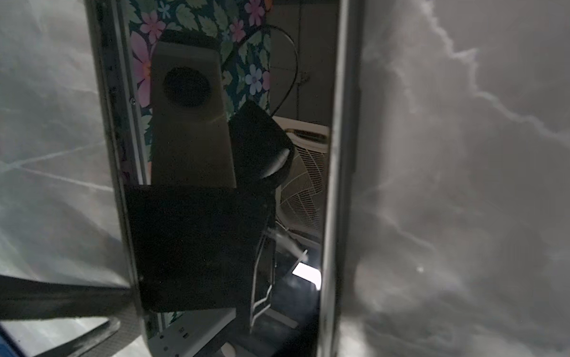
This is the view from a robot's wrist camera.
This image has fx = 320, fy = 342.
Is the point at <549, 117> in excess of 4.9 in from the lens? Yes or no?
No
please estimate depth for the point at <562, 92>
Approx. 6.2 cm
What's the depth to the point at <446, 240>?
Approx. 7.9 cm
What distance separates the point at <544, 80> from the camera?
Approx. 6.3 cm
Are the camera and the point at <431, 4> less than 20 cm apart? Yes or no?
Yes
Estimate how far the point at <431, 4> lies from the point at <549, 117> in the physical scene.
Approx. 3.3 cm
